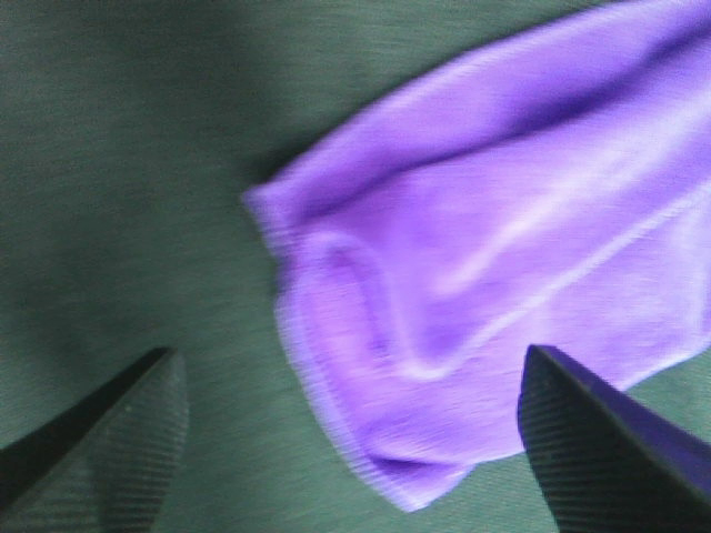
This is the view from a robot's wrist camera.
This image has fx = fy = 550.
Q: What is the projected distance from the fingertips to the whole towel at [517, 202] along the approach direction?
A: Still 9.6 centimetres.
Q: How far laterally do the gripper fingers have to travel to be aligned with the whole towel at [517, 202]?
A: About 6.3 centimetres right.
